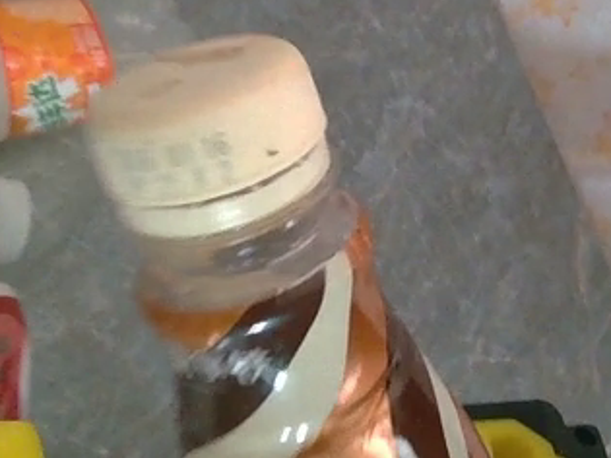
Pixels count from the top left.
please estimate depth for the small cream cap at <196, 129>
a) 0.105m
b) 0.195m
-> a
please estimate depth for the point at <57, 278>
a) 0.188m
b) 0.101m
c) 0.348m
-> c
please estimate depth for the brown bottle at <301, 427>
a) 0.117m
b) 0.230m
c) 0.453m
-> a
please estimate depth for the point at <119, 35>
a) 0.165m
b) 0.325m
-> b
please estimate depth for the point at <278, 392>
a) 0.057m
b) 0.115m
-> b
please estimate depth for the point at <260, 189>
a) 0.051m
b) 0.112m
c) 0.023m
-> b
